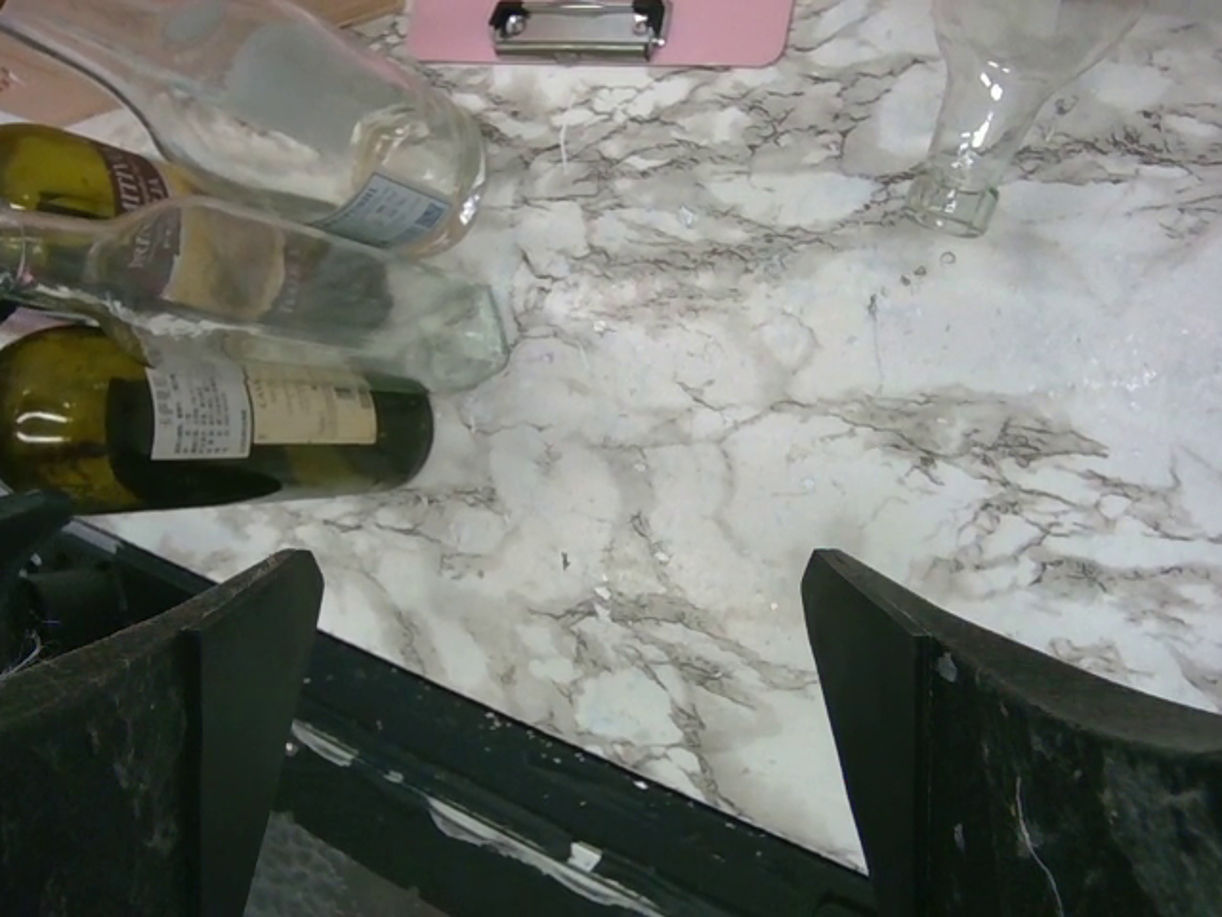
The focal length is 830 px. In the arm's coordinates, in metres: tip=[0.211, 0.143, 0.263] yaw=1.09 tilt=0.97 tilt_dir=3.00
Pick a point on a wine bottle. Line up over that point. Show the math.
Wine bottle: pixel (287, 295)
Where the gripper would land: (829, 513)
Error right in the picture ≈ -0.190 m
Error up in the picture ≈ 0.094 m
Picture right, in the arm's axes = (cos(yaw), sin(yaw)) = (cos(1.09), sin(1.09)) = (0.462, 0.887)
Picture up, in the arm's axes = (-sin(yaw), cos(yaw)) = (-0.887, 0.462)
Move = error right × picture right + error up × picture up = -0.190 × (0.462, 0.887) + 0.094 × (-0.887, 0.462) = (-0.171, -0.125) m
Goal = tip + move = (0.211, 0.143) + (-0.171, -0.125) = (0.040, 0.018) m
Length of the move = √((-0.171)² + (-0.125)²) = 0.212 m
Lined up already (within 0.02 m)? 0.212 ≥ 0.02, so no
